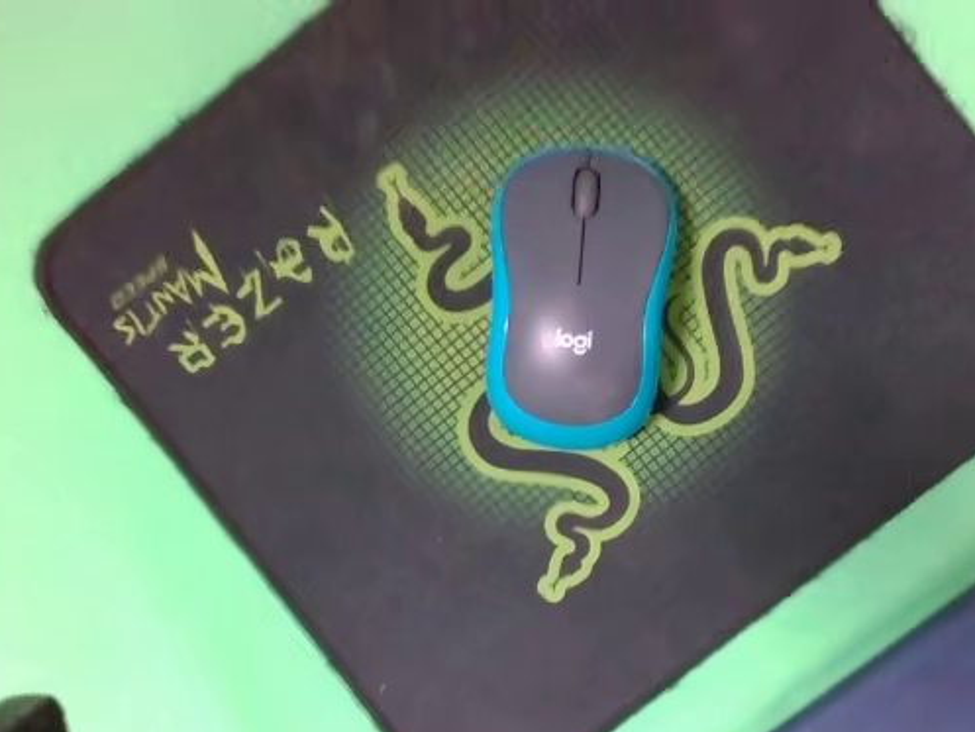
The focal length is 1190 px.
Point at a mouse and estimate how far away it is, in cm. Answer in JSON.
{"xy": [583, 216], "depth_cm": 36.9}
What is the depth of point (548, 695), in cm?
40.2
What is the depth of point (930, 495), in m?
0.398
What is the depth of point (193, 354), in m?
0.404
